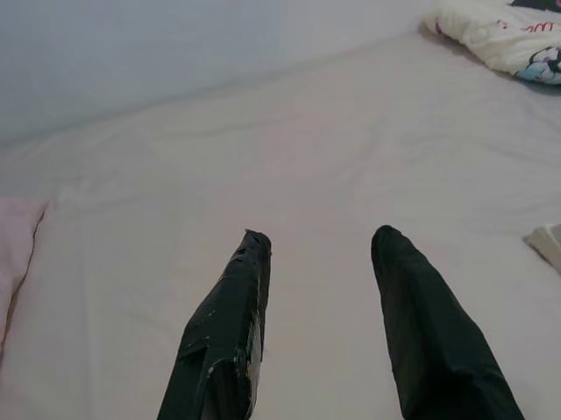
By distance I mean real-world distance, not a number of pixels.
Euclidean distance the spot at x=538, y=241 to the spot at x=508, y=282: 3.0 inches
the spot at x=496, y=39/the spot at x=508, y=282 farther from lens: the spot at x=496, y=39
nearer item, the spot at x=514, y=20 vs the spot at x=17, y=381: the spot at x=17, y=381
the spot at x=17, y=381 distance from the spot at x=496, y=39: 39.7 inches
